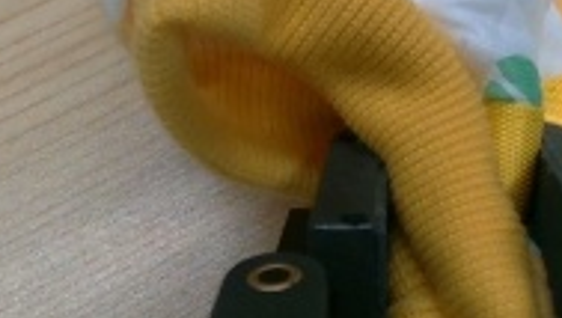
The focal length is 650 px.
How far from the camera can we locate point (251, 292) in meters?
0.068

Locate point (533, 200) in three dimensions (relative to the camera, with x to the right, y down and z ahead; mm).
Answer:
(35, 6, 87)

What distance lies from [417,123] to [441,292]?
21mm

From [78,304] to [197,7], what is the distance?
0.191 ft

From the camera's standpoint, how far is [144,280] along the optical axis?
112 mm

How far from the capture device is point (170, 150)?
12.1 centimetres

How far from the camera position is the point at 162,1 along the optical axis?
7.8 cm

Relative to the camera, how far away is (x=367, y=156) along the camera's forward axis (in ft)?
0.278

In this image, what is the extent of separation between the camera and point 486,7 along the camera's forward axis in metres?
0.080

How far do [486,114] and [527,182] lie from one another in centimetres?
1.2

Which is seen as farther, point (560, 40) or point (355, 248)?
point (560, 40)

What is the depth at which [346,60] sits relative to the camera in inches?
3.05

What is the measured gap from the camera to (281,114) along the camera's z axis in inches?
3.51

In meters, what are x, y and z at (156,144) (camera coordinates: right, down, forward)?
(-0.022, -0.003, 0.121)

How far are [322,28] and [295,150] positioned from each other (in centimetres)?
2.2

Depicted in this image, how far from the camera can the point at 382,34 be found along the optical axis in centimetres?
7.5

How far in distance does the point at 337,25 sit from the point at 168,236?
55mm

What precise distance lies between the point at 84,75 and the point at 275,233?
4.8 centimetres

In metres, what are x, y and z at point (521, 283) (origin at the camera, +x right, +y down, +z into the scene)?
(0.029, 0.015, 0.074)
